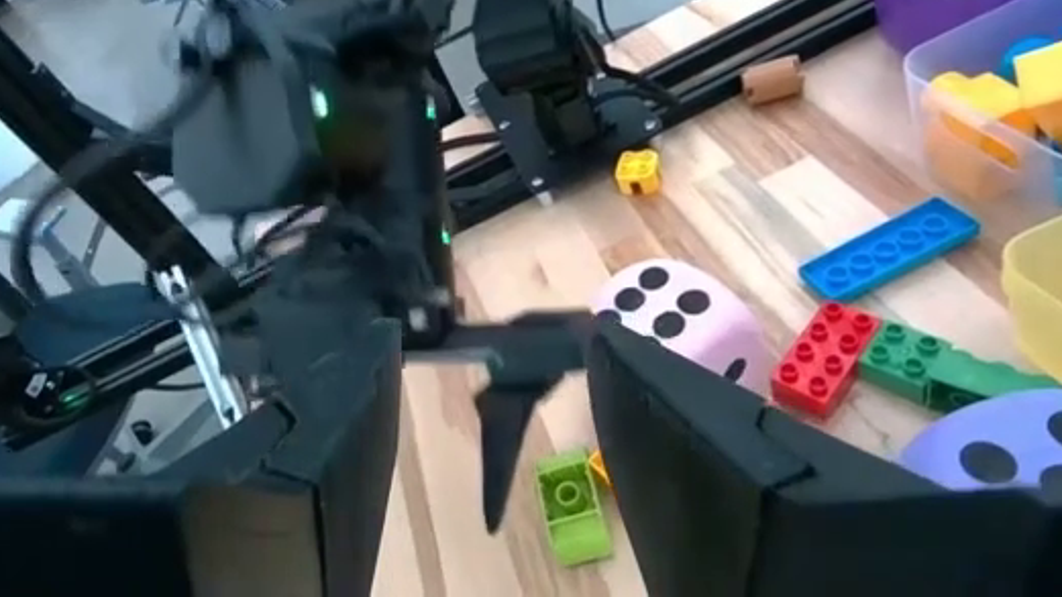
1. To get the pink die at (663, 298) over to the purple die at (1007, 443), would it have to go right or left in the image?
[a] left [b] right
[b]
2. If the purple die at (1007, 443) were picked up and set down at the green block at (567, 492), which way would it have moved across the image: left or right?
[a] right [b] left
[b]
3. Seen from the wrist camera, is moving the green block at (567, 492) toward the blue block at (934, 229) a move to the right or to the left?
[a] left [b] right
[b]
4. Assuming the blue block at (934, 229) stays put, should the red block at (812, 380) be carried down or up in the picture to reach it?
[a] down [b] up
[b]
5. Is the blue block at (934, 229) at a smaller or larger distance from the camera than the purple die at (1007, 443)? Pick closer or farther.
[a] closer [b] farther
[b]
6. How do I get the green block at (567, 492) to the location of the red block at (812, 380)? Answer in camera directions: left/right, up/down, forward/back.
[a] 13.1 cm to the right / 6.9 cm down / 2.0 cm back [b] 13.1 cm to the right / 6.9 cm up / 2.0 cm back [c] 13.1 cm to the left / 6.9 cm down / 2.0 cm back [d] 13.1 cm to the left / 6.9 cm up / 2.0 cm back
[b]
